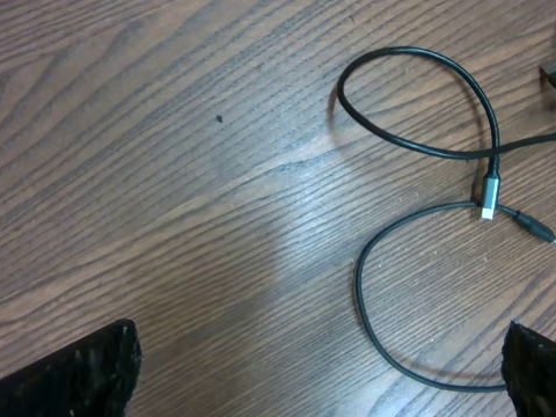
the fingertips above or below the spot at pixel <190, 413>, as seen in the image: above
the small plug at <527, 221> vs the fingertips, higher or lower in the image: higher
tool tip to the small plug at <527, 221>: 23.1 cm
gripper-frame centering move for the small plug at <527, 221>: right 14.6 cm and down 5.6 cm
